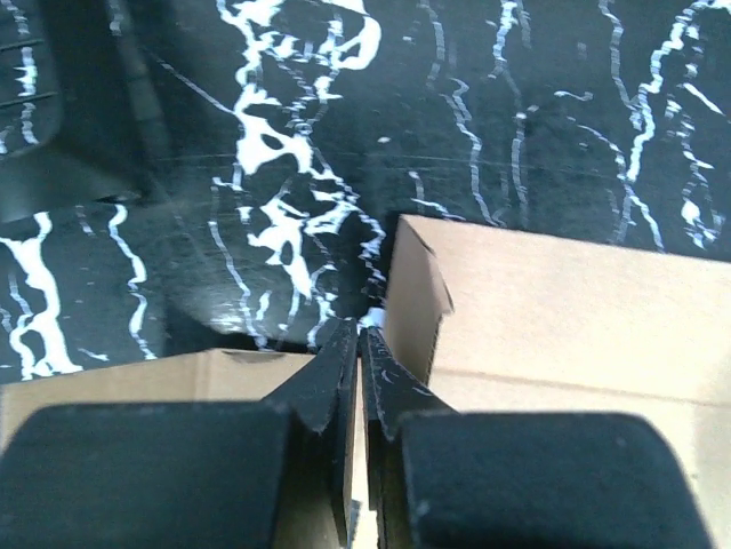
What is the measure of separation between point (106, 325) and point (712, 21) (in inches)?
10.43

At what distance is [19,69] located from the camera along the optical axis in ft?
0.541

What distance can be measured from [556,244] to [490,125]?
0.053 m

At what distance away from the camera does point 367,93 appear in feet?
0.558

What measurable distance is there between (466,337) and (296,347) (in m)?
0.067

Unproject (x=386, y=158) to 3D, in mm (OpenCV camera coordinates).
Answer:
(7, -46, 172)

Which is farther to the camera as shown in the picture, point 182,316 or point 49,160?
point 182,316

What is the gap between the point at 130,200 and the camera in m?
0.170

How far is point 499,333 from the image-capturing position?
0.563 ft

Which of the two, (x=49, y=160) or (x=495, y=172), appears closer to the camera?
(x=49, y=160)

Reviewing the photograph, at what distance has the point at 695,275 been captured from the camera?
177 millimetres

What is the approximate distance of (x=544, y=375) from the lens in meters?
0.176

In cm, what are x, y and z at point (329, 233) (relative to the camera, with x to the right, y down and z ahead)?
(-1.5, -1.7, 17.4)

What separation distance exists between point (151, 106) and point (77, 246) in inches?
2.40

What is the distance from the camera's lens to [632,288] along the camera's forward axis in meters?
0.171

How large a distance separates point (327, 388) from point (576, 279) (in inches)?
4.71

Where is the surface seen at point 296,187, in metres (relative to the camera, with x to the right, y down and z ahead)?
(-0.027, -0.035, 0.172)

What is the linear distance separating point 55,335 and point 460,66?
190mm

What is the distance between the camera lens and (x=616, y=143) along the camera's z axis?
0.574 feet

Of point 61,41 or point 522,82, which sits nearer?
point 61,41

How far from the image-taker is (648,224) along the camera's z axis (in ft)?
0.584
